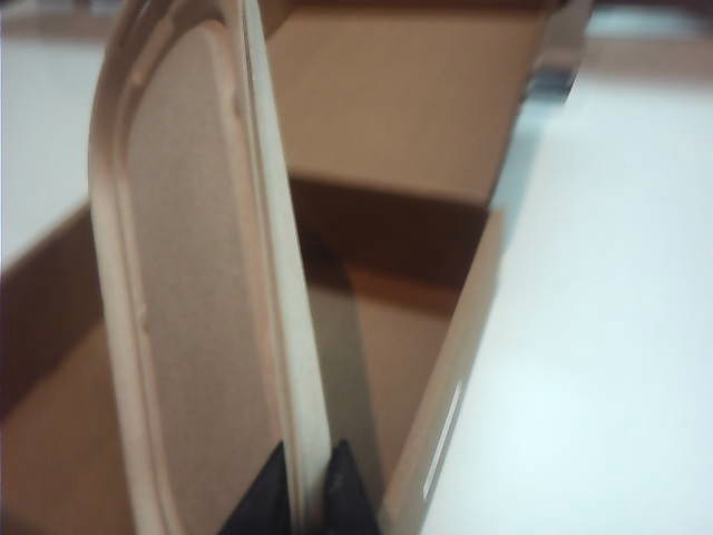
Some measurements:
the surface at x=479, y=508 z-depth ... 8 inches
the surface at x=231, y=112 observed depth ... 6 inches
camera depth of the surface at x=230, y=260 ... 5 inches
